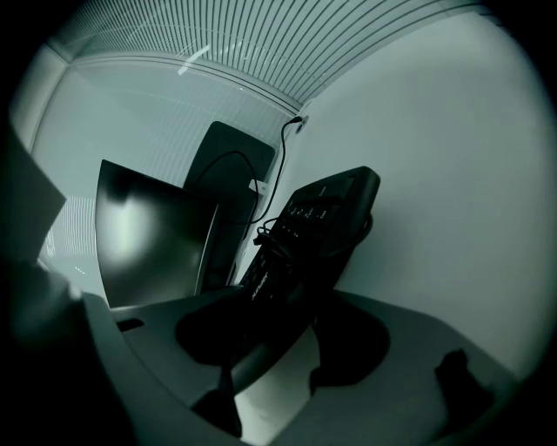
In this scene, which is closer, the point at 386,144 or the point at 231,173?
the point at 386,144

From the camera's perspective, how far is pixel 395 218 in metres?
0.09

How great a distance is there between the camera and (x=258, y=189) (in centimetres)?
43.1

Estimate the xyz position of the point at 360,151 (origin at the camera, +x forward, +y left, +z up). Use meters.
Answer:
(0.138, -0.101, 0.090)

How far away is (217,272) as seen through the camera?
45.0 cm

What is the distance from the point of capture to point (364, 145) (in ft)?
0.44

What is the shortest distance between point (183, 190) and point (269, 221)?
202 millimetres

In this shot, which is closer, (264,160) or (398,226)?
(398,226)

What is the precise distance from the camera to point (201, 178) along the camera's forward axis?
0.36 metres

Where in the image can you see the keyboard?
(312, 234)

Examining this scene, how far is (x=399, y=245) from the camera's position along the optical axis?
80mm

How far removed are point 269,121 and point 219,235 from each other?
47.3 centimetres

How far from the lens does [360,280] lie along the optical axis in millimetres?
99

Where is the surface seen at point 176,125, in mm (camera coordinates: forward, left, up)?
(334, 374, 354)

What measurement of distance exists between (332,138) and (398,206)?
6.79 inches

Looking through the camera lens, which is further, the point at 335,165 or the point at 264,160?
the point at 264,160

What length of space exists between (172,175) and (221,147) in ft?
0.68

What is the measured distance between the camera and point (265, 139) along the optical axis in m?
0.46
